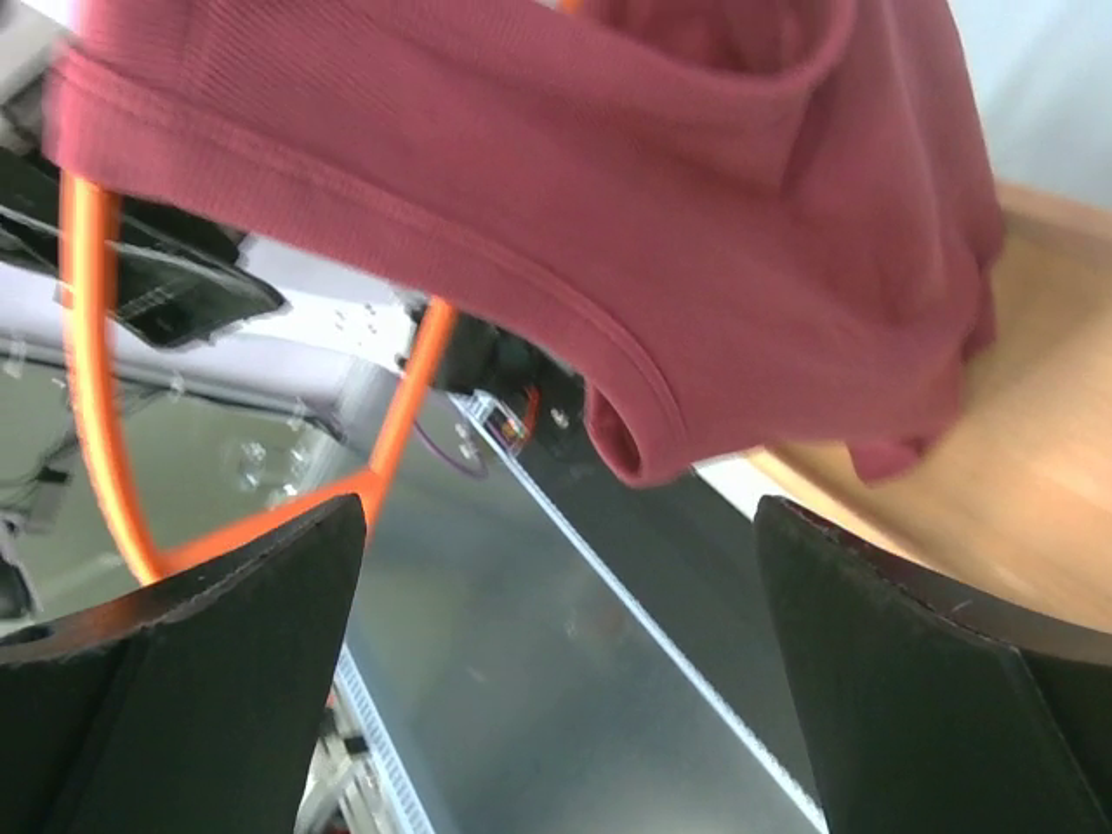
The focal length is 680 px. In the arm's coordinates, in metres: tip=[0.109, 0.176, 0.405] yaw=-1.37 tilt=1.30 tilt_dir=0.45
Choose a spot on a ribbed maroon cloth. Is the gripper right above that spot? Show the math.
Ribbed maroon cloth: at (723, 200)
Where the gripper would land: (965, 590)
Offset right in the image: about 0.002 m
Offset up in the image: about 0.126 m
Image right, in the arm's axes = (cos(yaw), sin(yaw)) = (cos(-1.37), sin(-1.37)) = (0.199, -0.980)
Image up, in the arm's axes = (-sin(yaw), cos(yaw)) = (0.980, 0.199)
Move = offset right * image right + offset up * image up = 0.002 * (0.199, -0.980) + 0.126 * (0.980, 0.199) = (0.124, 0.023) m
New position = tip + move = (0.109, 0.176) + (0.124, 0.023) = (0.233, 0.199) m
Distance to move = sqrt(0.124^2 + 0.023^2) = 0.126 m
Lined up (within 0.02 m)? 0.126 >= 0.02, so no
